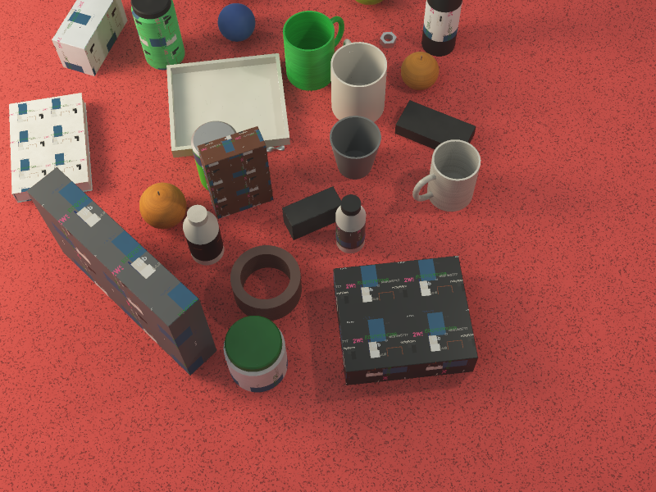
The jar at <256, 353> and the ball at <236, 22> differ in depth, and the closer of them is the jar.
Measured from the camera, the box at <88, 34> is 1.6 meters away.
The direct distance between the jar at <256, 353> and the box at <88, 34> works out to 0.7 meters.
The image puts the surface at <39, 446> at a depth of 1.3 meters.
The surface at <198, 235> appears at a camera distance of 1.4 meters.
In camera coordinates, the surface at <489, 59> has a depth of 1.6 meters.
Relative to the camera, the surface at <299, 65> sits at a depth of 1.6 meters.
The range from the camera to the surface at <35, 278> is 1.5 meters.
